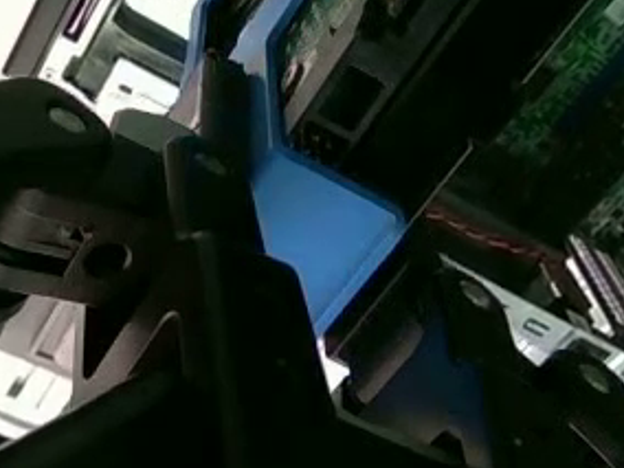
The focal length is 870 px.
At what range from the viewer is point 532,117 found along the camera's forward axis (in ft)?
1.588

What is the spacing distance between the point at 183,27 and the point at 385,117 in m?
0.178

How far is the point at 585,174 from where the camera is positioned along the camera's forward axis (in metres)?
0.449

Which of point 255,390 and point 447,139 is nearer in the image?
point 255,390

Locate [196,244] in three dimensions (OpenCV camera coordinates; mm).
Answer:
(-13, 1, 95)

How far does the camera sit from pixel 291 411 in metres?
0.080

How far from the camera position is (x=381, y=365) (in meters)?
0.129

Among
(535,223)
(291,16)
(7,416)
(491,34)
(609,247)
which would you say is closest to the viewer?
(491,34)

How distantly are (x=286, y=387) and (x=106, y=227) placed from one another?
0.114 feet

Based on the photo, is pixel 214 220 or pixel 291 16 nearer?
pixel 214 220

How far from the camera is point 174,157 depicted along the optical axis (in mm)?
113

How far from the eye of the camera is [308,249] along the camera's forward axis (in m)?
0.138

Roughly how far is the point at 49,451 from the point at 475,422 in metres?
0.050

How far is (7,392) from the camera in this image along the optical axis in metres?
0.593

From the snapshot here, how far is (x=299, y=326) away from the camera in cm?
9.2

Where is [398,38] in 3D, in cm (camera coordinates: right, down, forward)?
(1.3, -2.9, 13.2)

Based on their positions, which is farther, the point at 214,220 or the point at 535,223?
the point at 535,223

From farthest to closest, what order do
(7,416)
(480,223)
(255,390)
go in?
(7,416) → (480,223) → (255,390)

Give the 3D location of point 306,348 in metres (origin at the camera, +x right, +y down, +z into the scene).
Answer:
(-0.001, 0.012, 0.090)

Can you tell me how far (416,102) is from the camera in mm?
136

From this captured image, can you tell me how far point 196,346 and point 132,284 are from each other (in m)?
0.027

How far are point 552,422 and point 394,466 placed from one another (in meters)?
0.026

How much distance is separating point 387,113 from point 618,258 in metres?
0.427
